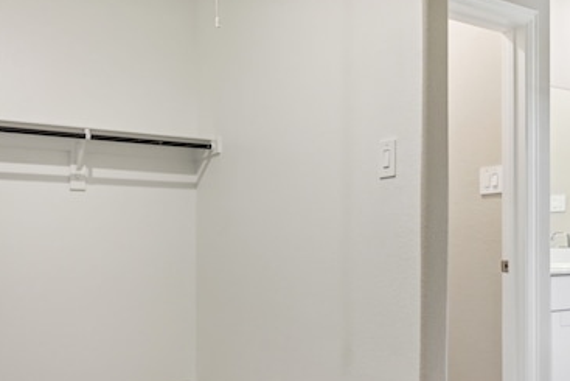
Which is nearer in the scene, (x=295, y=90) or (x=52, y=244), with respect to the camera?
(x=295, y=90)

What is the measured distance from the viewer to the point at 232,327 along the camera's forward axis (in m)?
2.60

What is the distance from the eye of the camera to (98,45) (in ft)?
9.42

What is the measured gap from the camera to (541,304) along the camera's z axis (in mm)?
2248

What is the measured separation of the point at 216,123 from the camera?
2.88 m

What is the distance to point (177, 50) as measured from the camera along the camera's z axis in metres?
3.12

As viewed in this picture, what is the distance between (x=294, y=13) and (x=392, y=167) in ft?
3.02

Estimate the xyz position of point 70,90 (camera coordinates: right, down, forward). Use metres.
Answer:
(-1.15, -0.53, 2.77)

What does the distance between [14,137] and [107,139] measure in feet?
1.54

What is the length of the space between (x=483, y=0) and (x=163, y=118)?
1726 millimetres

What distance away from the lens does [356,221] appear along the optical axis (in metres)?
1.81

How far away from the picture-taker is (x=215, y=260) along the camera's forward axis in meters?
2.81

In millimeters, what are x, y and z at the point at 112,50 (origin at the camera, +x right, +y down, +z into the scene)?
(-965, -773, 2912)

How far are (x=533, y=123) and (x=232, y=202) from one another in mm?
1380

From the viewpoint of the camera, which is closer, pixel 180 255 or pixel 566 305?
pixel 566 305

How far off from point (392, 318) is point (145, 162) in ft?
5.94

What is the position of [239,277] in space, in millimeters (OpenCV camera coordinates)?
(-226, 431, 2546)

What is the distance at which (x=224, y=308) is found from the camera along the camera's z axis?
2690 millimetres

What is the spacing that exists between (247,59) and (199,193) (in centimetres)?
85

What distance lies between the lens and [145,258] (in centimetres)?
289

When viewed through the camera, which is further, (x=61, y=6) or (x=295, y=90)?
(x=61, y=6)
